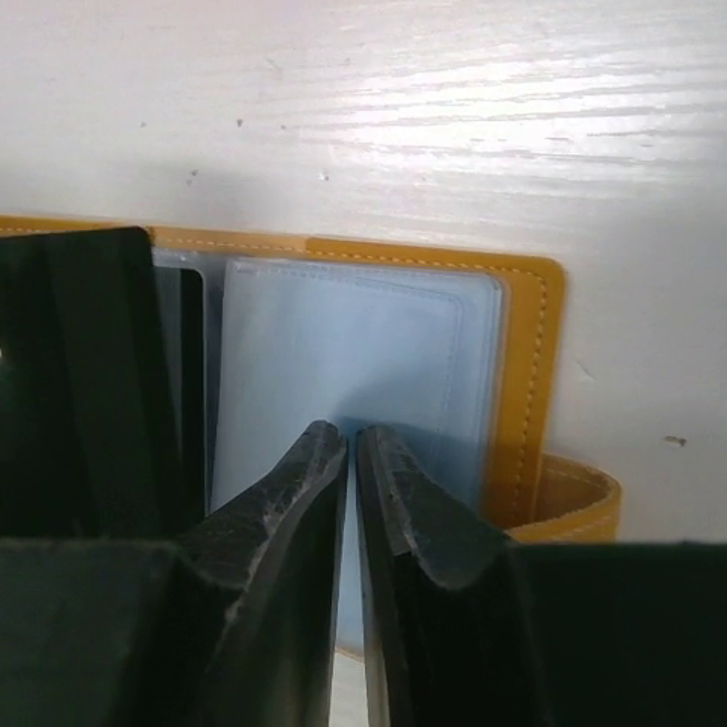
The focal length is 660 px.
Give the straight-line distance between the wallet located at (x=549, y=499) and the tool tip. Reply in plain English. The wallet located at (x=549, y=499) sits 4.5 centimetres from the gripper's fingertips.
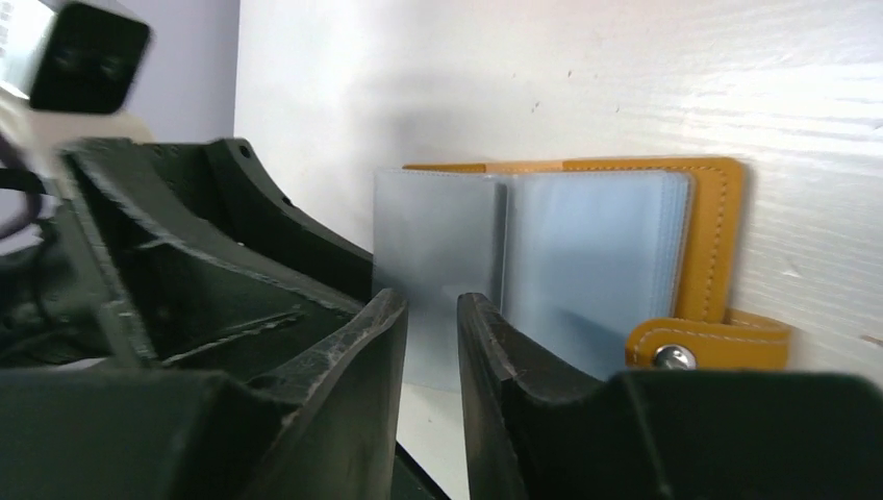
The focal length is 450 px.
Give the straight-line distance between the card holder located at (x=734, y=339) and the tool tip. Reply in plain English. The card holder located at (x=734, y=339) sits 8.6 centimetres from the gripper's fingertips.
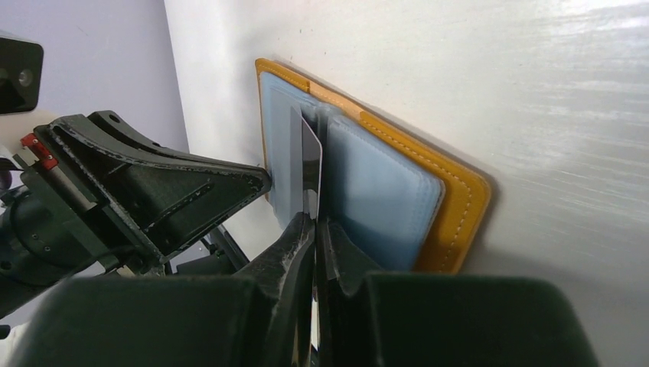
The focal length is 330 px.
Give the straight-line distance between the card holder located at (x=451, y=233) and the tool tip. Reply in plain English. The card holder located at (x=451, y=233) sits 6.5 centimetres from the gripper's fingertips.
